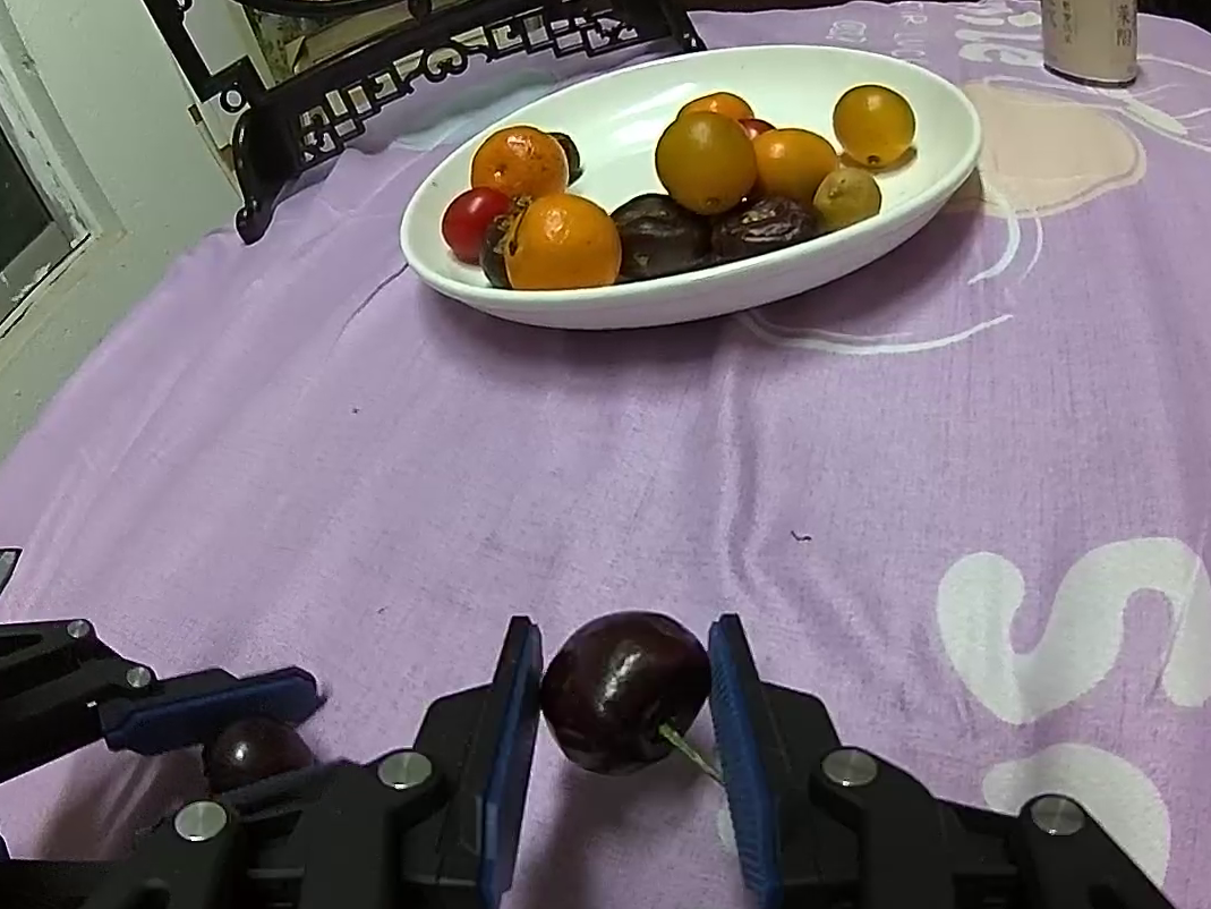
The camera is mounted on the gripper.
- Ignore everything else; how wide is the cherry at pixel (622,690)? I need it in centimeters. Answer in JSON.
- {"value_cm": 2.5}
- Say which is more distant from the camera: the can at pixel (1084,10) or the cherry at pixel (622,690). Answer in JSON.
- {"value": "can"}
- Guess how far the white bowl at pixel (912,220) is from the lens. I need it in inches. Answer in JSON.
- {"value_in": 7.8}
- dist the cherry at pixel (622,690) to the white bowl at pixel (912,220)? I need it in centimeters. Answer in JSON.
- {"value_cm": 17.0}
